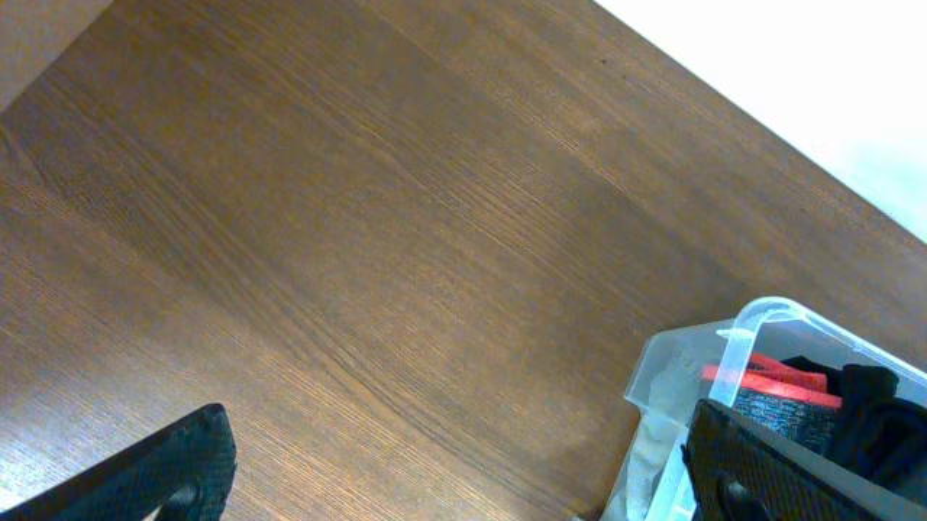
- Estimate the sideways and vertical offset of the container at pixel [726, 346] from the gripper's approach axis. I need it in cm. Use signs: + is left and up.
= (-15.4, -9.5)
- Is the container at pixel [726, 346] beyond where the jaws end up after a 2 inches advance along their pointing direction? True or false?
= True.
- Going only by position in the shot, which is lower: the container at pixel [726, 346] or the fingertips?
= The fingertips.
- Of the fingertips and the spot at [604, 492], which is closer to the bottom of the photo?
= The spot at [604, 492].
